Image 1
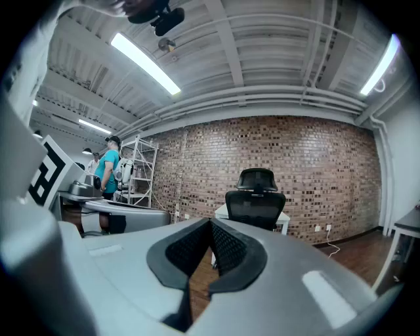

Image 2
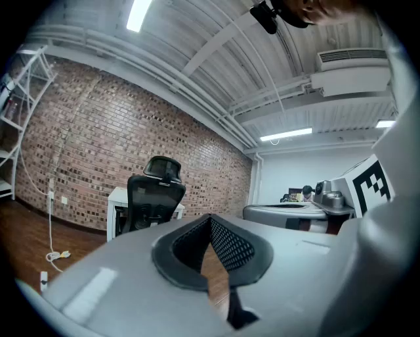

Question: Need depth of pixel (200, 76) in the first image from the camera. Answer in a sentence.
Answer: That's 1.41 m.

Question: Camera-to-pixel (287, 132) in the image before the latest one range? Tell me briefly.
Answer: 1.40 m from the camera.

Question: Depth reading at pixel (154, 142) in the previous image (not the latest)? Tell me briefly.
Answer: 2.52 m or so.

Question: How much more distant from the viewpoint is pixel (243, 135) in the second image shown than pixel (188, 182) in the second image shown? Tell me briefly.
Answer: Approximately 0.75 m.

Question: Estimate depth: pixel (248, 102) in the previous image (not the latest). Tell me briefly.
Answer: Close to 1.51 m.

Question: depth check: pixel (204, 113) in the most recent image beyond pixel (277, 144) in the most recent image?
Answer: no

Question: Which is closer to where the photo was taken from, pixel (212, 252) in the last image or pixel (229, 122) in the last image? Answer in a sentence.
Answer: The nearer one is pixel (212, 252) in the last image.

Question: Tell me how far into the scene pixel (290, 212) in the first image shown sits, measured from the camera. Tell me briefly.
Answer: Approximately 1.19 m.

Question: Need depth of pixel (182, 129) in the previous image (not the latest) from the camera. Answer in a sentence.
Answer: It's about 2.19 m away.

